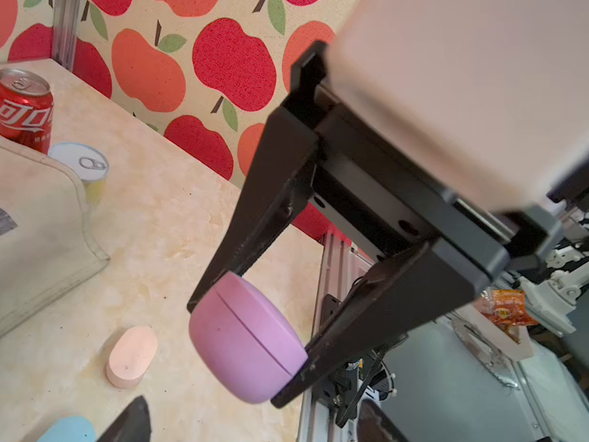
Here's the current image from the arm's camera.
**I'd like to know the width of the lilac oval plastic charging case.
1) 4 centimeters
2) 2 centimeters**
1)

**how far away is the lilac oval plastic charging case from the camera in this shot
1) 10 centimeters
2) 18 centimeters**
1)

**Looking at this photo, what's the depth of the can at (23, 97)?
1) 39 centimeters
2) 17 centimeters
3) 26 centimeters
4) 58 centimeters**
1)

